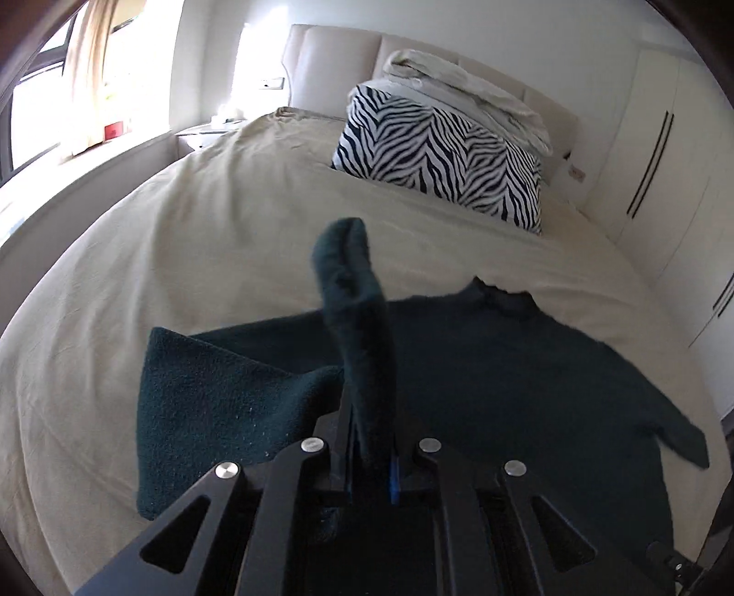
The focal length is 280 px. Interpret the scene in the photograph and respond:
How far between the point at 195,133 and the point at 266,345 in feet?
5.112

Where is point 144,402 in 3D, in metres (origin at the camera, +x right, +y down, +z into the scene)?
(-0.161, 0.063, 0.146)

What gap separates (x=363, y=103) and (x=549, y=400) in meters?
0.707

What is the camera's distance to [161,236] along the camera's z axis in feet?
0.926

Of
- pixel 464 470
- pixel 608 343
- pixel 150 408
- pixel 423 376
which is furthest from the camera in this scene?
pixel 608 343

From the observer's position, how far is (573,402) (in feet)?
0.827

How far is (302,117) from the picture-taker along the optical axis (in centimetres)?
109.8

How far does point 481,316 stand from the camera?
1.007 ft

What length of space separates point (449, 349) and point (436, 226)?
0.283 m

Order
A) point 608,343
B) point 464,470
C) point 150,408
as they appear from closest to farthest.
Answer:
point 464,470
point 150,408
point 608,343

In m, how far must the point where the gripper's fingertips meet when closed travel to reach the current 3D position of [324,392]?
0.061

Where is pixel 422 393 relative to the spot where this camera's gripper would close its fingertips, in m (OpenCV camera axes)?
(0.045, 0.030, 0.096)

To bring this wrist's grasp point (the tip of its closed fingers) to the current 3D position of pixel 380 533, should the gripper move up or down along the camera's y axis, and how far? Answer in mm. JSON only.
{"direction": "down", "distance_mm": 107}

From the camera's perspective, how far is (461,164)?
58.4cm

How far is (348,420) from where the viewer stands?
0.297 ft

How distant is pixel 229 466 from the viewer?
0.065 metres

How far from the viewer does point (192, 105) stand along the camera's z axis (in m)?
1.212

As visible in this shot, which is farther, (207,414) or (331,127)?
(331,127)

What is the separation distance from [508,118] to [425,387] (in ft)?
2.903

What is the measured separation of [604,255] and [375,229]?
890 millimetres

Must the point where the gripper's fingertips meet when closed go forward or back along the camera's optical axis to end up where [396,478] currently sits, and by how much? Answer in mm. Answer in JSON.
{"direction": "back", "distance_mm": 63}

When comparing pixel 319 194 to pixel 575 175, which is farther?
pixel 575 175

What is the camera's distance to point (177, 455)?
134 millimetres

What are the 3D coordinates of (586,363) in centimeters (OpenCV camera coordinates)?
(30.8, 6.8, 30.5)

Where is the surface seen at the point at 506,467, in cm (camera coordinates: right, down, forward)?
(3.9, 4.3, 6.4)

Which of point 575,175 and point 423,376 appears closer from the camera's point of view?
point 423,376

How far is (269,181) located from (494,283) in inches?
16.82
